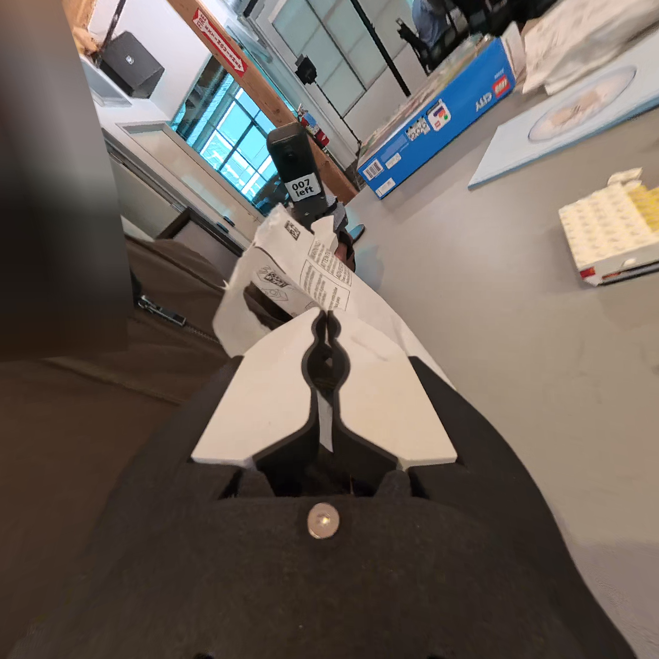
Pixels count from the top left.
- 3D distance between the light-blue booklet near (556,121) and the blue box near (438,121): 8.7 inches.
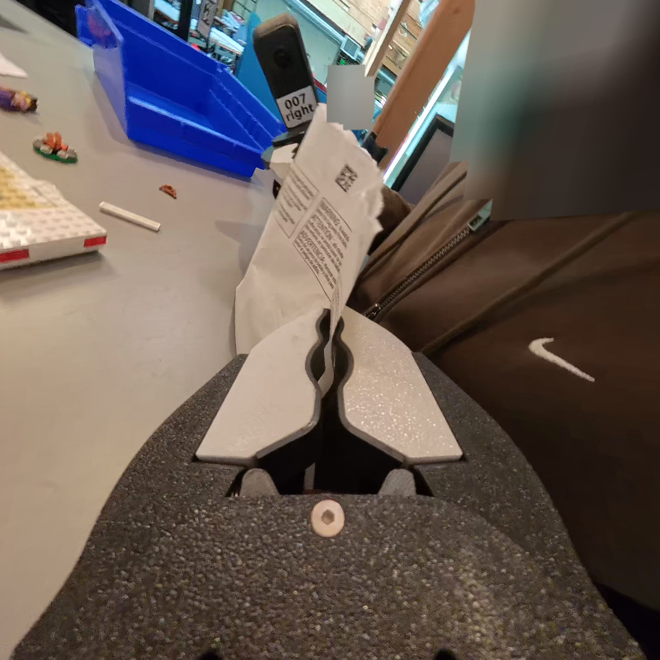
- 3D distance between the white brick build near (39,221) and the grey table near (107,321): 3.2 inches.
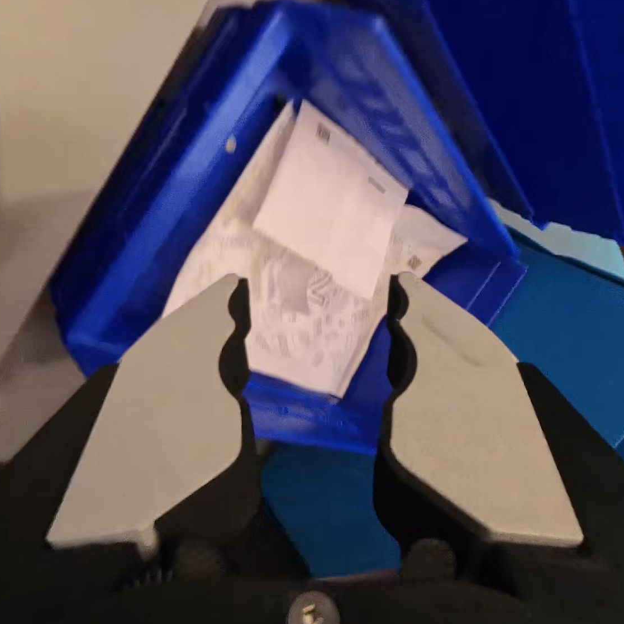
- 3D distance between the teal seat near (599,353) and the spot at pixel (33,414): 17.3 inches.
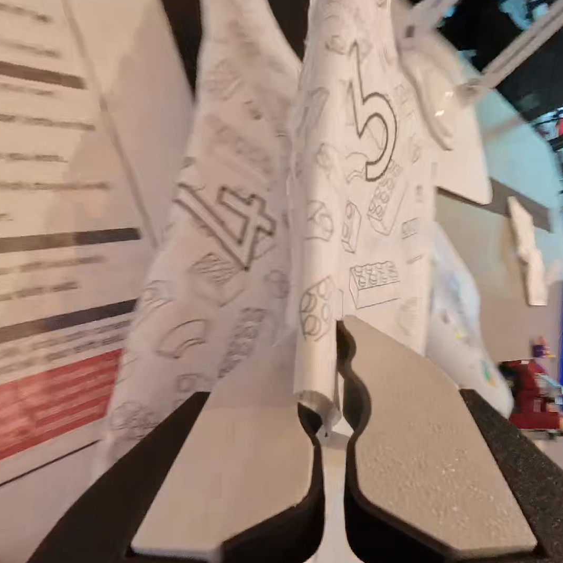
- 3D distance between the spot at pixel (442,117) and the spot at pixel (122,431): 16.1 inches.
